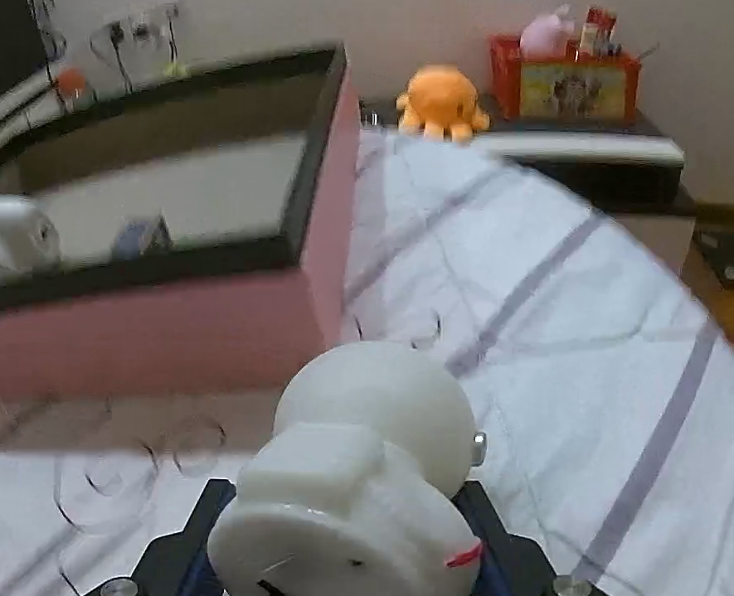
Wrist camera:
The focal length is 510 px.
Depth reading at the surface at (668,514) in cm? 11.0 cm.
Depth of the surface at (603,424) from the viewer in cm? 13.5 cm.
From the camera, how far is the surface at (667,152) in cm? 93.0 cm.
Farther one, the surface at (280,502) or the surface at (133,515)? The surface at (133,515).
